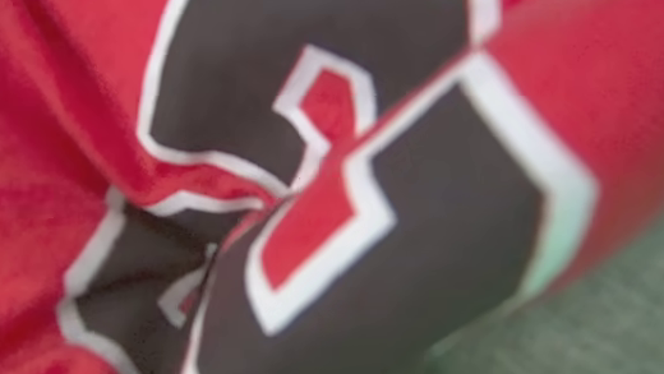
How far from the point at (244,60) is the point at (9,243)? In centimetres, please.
Roughly 4.2cm.
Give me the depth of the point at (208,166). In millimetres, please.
Roughly 87mm.
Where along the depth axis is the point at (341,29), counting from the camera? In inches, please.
Roughly 3.1in.
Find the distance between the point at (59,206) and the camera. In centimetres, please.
Roughly 8.6cm.
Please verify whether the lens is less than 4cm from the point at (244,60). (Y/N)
N.
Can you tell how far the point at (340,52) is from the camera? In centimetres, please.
Roughly 7.8cm.
